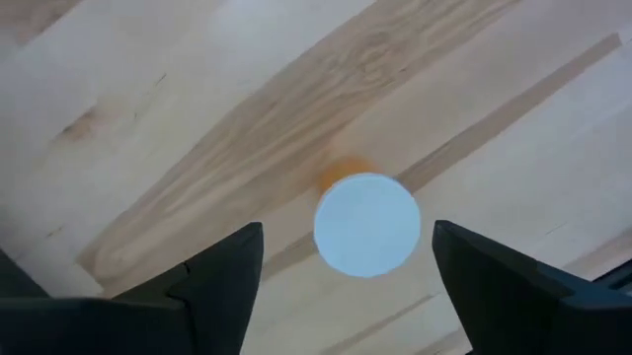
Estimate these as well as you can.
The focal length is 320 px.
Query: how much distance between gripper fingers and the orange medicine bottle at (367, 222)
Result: 2.3 centimetres.
